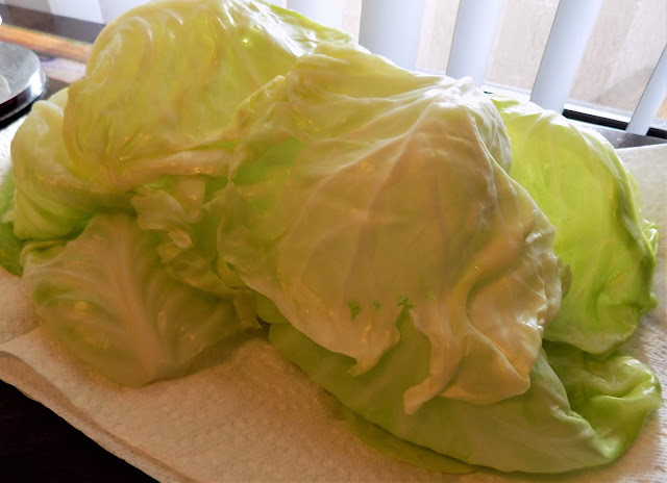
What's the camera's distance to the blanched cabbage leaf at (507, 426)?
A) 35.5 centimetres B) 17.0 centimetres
A) 35.5 centimetres

